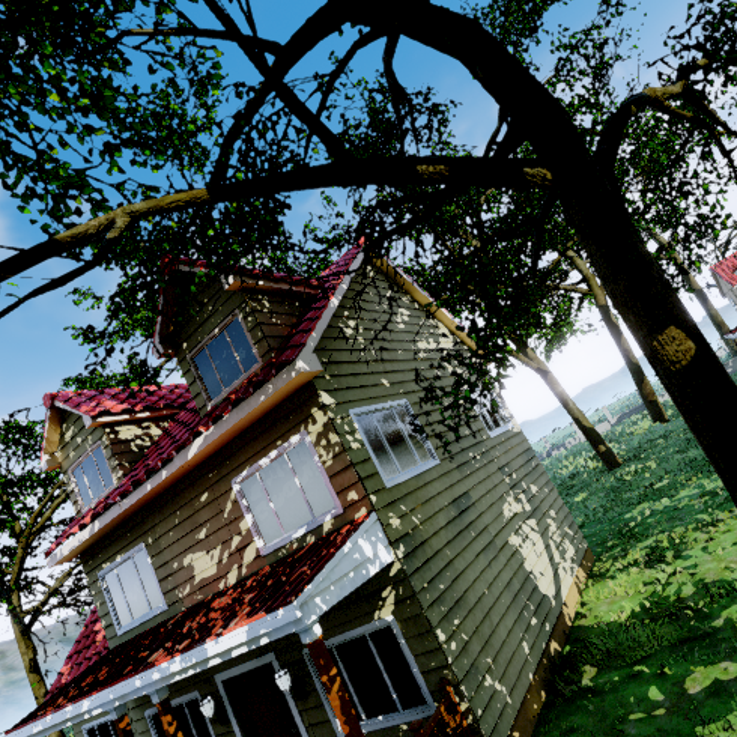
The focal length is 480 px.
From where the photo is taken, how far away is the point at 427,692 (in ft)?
21.6

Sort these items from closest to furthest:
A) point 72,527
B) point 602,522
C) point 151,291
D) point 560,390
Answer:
point 151,291 → point 72,527 → point 602,522 → point 560,390

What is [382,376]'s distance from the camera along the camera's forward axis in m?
9.27

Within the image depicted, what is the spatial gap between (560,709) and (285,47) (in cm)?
1019

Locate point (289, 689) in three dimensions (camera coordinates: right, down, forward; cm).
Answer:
(-124, 512, 771)

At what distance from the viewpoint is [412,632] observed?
6.69m

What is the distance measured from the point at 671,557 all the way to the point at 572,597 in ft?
7.70

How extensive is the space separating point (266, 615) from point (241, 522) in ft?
10.8

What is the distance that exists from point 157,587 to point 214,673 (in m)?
2.08

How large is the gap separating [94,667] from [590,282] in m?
31.9

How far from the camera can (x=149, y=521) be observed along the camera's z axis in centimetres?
991

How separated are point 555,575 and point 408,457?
4.85m

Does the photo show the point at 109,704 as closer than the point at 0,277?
No

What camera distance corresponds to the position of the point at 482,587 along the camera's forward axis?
7931 mm

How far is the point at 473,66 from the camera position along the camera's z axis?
13.3 ft

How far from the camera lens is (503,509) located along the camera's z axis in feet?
33.0

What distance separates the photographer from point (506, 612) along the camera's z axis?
807cm

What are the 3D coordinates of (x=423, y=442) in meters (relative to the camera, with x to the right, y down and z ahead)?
(1.07, 1.44, 9.18)

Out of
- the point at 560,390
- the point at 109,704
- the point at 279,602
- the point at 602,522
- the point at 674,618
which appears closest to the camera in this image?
the point at 279,602

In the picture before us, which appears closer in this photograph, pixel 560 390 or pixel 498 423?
pixel 498 423

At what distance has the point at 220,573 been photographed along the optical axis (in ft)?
28.9

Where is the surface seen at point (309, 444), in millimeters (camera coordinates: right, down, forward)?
(-911, 1200, 7597)
